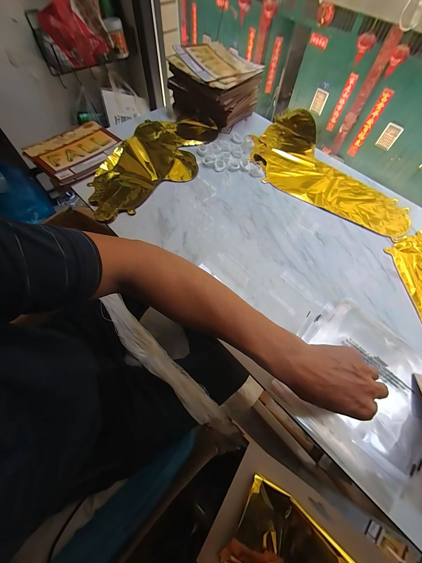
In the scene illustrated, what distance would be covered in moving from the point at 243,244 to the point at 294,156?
13.67 inches

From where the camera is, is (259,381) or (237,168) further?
(237,168)

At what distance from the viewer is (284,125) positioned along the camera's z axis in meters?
0.666

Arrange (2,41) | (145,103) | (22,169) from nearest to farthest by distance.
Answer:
(2,41), (22,169), (145,103)

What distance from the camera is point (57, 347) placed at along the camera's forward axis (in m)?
0.319

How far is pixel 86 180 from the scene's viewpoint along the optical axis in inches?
20.28

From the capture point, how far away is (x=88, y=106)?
94.0 cm

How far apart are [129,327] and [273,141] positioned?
65.9cm

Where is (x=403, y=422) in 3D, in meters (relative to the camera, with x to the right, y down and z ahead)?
(0.282, 0.208, 0.305)

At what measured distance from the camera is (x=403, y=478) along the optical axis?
274 mm

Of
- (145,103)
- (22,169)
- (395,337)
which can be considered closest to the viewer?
(395,337)

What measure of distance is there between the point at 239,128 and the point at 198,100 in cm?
14.9

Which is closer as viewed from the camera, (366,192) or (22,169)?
(366,192)

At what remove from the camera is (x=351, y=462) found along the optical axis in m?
0.283

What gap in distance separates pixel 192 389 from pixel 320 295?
0.336 meters

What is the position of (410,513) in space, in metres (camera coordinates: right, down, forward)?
(0.252, 0.294, 0.259)

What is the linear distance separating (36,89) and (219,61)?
0.725 m

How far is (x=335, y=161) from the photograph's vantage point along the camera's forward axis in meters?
0.613

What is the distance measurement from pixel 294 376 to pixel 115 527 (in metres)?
0.551

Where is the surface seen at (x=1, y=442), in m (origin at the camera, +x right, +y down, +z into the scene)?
(-0.190, 0.146, 0.198)

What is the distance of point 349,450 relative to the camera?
28.9cm

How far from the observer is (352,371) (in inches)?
9.83

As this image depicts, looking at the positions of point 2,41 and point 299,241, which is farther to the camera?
point 2,41
